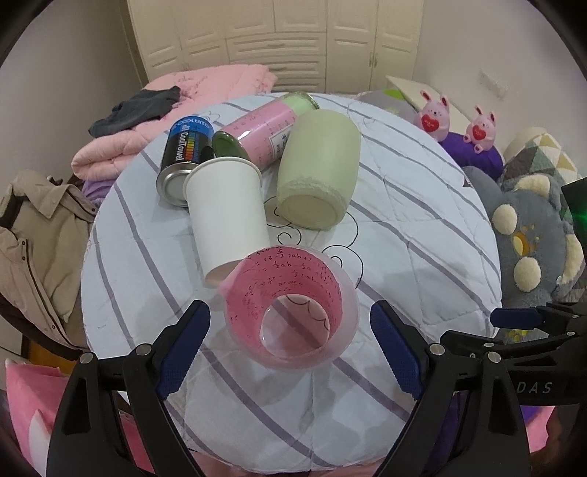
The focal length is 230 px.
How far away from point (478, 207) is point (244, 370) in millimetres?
323

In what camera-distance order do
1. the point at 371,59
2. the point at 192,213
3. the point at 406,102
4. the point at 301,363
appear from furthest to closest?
the point at 371,59
the point at 406,102
the point at 192,213
the point at 301,363

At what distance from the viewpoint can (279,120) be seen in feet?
0.73

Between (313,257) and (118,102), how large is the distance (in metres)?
3.57

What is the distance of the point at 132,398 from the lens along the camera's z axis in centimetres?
4.2

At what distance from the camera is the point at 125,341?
150 millimetres

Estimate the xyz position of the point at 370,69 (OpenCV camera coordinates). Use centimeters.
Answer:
(68.8, -143.1, 140.0)

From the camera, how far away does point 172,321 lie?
0.16m

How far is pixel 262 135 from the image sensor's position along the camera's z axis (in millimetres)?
213

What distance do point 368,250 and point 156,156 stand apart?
329mm

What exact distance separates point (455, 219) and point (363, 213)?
0.386 ft

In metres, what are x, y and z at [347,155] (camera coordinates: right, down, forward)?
(0.052, -0.075, 0.184)

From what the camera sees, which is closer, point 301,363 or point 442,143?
point 301,363

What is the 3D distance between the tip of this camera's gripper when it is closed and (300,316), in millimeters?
43

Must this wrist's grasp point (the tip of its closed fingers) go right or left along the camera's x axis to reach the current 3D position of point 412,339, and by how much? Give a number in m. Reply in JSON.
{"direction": "right", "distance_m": 0.050}

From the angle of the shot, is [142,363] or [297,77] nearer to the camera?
[142,363]

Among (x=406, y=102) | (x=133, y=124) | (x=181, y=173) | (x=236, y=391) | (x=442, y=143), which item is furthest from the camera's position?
(x=406, y=102)

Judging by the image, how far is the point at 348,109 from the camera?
13.42 inches

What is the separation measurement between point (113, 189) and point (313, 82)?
1869 mm

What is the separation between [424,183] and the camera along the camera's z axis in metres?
0.24

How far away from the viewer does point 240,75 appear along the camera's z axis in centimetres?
98.9

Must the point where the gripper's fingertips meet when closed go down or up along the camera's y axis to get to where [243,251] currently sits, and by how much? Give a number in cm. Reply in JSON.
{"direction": "up", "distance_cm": 2.8}

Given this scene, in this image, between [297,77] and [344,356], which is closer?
[344,356]

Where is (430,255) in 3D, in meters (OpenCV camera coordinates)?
(0.136, 0.014, 0.185)

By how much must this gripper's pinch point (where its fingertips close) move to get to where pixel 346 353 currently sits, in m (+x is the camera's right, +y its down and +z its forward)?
(0.042, 0.047, 0.016)

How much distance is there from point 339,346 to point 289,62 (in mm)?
1981

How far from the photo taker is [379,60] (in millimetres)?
1306
